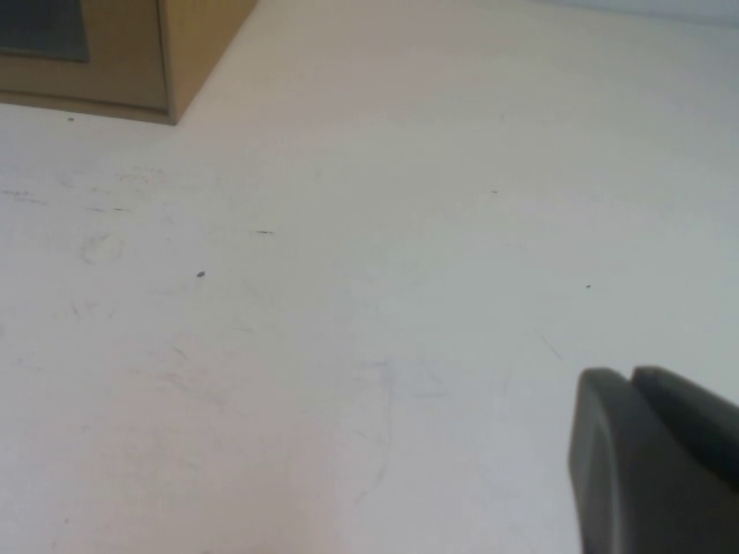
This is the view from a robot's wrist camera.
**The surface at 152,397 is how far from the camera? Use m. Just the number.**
0.279

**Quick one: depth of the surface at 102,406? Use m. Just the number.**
0.274

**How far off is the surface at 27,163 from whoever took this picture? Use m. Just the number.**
0.405

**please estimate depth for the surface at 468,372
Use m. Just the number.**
0.303

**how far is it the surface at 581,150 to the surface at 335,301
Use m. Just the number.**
0.233

